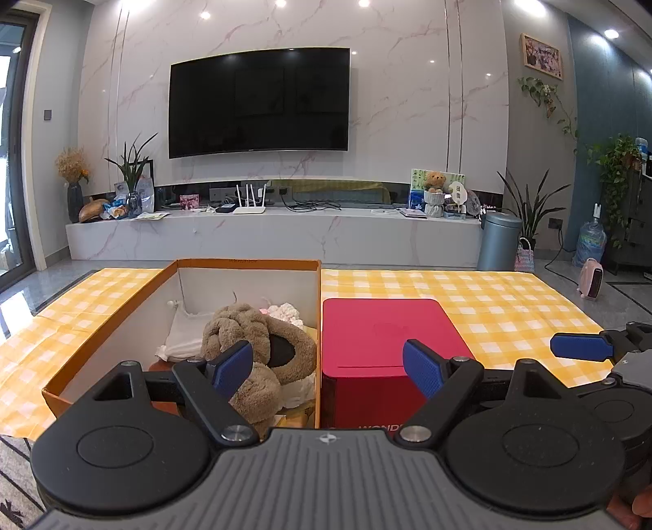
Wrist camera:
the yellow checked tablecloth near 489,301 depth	56 cm
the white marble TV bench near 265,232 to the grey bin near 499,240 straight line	140 cm
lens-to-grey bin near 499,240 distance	159 cm
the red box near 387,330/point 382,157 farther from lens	point 382,157
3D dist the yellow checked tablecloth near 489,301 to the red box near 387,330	40 cm
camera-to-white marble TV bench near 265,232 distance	180 cm
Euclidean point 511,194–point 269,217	173 cm
